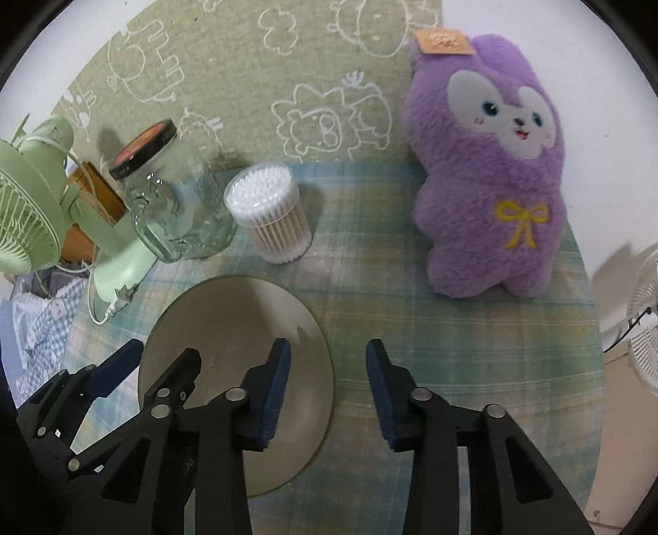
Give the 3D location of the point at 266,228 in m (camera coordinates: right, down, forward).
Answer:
(-0.046, -0.041, 0.185)

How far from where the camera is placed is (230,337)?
0.495ft

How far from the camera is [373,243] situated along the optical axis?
0.717 ft

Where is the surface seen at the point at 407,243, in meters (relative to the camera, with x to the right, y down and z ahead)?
(0.070, -0.034, 0.212)

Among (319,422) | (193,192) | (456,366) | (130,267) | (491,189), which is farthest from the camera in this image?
(130,267)

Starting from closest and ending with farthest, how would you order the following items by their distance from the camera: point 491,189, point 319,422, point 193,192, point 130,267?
1. point 319,422
2. point 491,189
3. point 193,192
4. point 130,267

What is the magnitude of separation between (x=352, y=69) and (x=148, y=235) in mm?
235

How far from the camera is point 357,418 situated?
154 mm

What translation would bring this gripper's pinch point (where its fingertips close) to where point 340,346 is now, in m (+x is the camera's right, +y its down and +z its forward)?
(0.009, 0.010, 0.052)

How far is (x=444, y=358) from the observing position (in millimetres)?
162

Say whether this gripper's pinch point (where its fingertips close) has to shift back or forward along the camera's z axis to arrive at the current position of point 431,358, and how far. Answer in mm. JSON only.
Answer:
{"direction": "forward", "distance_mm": 35}

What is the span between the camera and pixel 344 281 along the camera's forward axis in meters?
0.21

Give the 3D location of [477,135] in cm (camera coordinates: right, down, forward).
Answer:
(9.1, -8.8, 11.4)

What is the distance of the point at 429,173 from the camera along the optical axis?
163 mm

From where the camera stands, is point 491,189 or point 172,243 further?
point 172,243

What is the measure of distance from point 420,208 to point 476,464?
0.16 m

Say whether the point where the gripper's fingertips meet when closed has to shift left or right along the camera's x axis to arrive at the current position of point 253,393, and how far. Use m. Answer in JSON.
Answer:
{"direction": "left", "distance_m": 0.027}

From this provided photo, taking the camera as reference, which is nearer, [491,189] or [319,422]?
[319,422]

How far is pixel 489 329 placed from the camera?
16.3 cm

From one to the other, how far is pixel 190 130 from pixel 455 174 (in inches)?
11.83

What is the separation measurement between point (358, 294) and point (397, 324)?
0.127ft

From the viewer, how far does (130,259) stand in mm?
254

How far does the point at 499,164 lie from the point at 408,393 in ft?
0.45

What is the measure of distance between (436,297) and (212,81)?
0.30m

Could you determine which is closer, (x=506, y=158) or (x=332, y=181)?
(x=506, y=158)

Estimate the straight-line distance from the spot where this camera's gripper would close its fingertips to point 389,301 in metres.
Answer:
0.08

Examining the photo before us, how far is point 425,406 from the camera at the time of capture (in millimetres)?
69
